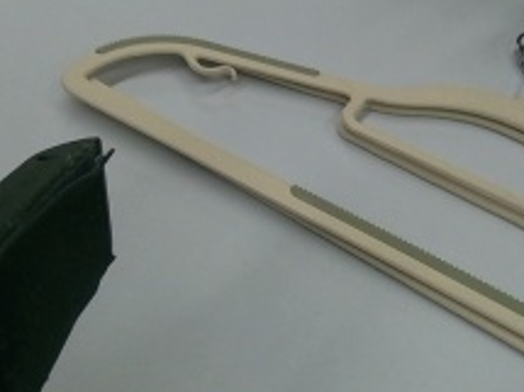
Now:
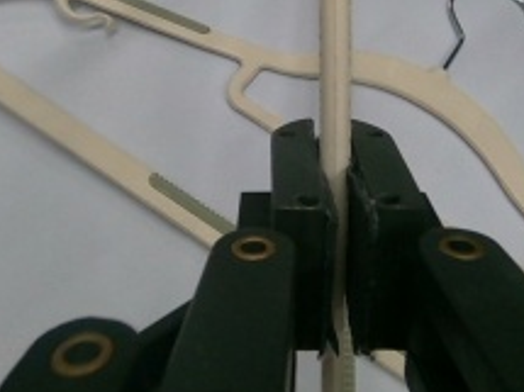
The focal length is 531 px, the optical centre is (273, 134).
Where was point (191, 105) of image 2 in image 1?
[312, 134]
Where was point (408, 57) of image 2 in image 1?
[493, 90]
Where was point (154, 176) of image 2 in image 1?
[294, 187]
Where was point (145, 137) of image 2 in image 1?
[276, 159]
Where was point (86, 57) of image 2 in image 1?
[217, 100]
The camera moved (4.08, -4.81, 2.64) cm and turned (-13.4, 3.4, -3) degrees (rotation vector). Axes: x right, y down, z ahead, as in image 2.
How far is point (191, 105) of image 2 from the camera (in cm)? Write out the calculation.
In image 1: (312, 134)
Lens distortion: small
Corrected for the turn = (312, 134) rotated by (13.4, -3.4, 3) degrees = (284, 9)
Disparity in y = 9 - 105 = -96 px
Pixels from centre = 9 - 134 = -125 px
Depth = (focal length * move down - pixels from centre * move ahead) / disparity = (531 * (-4.81) - (-125) * 2.64) / (-96) = (-2554.11 - (-330)) / (-96) = -2224.11 / (-96) = 23.2 cm
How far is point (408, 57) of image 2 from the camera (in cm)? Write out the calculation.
In image 1: (493, 90)
Lens distortion: small
Corrected for the turn = (493, 90) rotated by (13.4, -3.4, 3) degrees = (471, -26)
Disparity in y = -26 - 57 = -83 px
Pixels from centre = -26 - 134 = -160 px
Depth = (focal length * move down - pixels from centre * move ahead) / disparity = (531 * (-4.81) - (-160) * 2.64) / (-83) = (-2554.11 - (-422.4)) / (-83) = -2131.71 / (-83) = 25.7 cm
